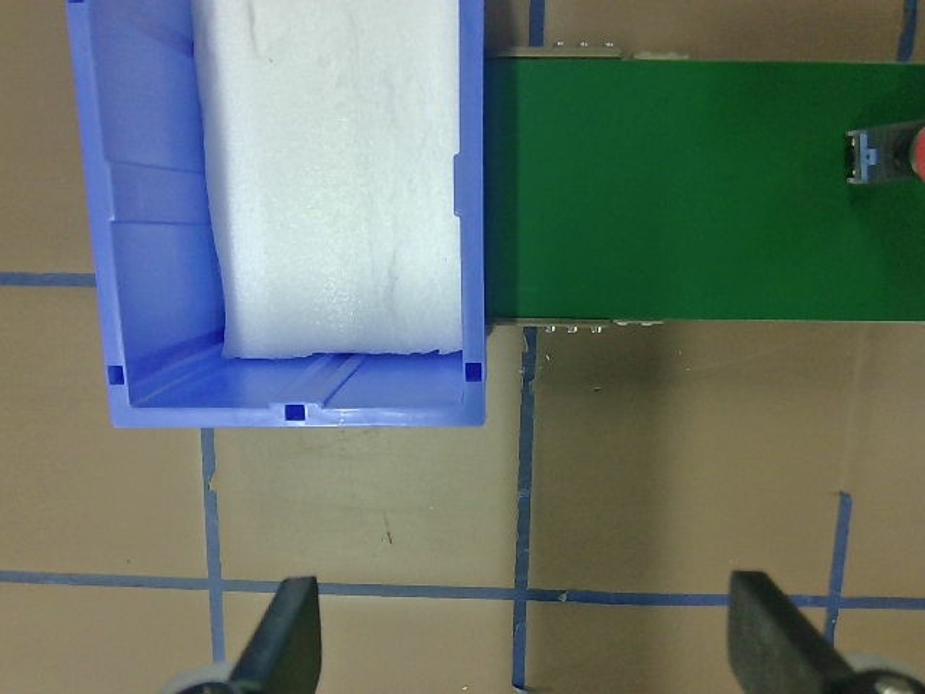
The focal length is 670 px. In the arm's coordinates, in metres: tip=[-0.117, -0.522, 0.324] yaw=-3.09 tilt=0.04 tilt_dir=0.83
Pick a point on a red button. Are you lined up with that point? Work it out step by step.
Red button: at (889, 156)
Going straight down, the gripper lands at: (498, 365)
Offset right in the picture ≈ 0.213 m
Offset up in the picture ≈ 0.127 m
Picture right, in the arm's axes = (cos(yaw), sin(yaw)) = (cos(-3.09), sin(-3.09)) = (-0.999, -0.052)
Picture up, in the arm's axes = (-sin(yaw), cos(yaw)) = (0.052, -0.999)
Move = offset right × picture right + offset up × picture up = 0.213 × (-0.999, -0.052) + 0.127 × (0.052, -0.999) = (-0.206, -0.138) m
New position = tip + move = (-0.117, -0.522) + (-0.206, -0.138) = (-0.323, -0.660) m
Length of the move = √((-0.206)² + (-0.138)²) = 0.248 m
Lined up (within 0.02 m)? 0.248 ≥ 0.02, so no
